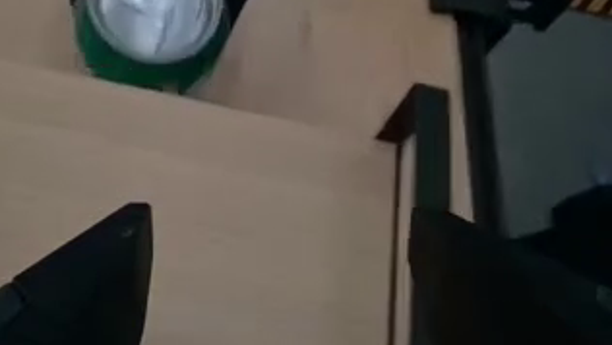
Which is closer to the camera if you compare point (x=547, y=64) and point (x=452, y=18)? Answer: Point (x=452, y=18).
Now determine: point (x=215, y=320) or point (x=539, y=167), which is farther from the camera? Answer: Point (x=539, y=167).
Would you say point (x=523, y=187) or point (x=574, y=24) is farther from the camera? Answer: Point (x=574, y=24).
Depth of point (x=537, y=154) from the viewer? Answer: 1.43 meters.
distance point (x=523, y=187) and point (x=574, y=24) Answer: 0.52 meters.
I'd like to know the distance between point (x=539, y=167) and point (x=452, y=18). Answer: 1.04 meters.
